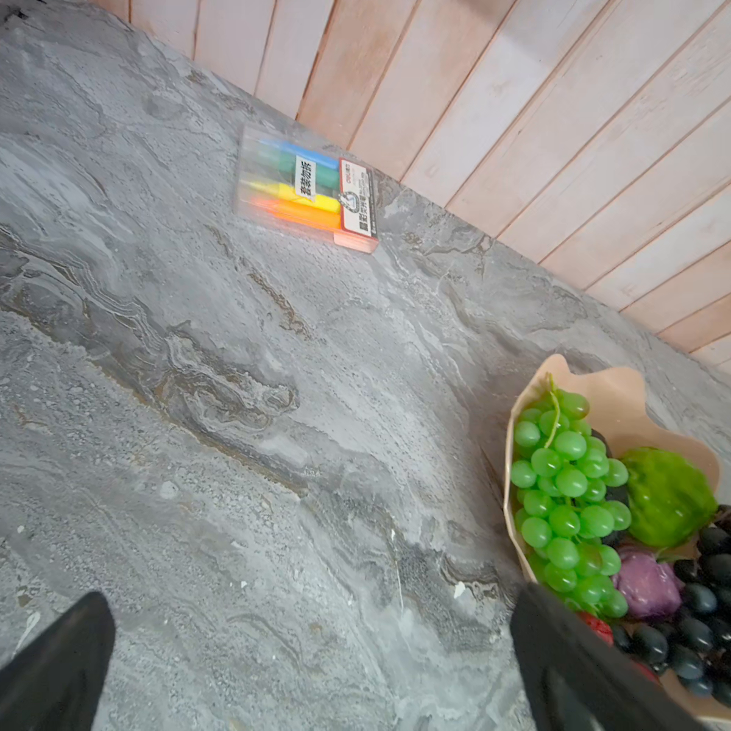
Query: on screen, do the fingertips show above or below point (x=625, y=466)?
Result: Below.
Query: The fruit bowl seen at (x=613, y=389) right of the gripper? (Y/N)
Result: Y.
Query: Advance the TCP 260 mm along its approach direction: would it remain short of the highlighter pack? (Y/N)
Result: Y.
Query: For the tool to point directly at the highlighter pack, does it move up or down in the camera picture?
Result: Up.
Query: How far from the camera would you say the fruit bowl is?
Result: 351 mm.
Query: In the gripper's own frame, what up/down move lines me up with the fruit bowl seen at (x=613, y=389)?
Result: Down 82 mm.
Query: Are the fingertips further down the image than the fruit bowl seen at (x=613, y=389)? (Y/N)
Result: Y.
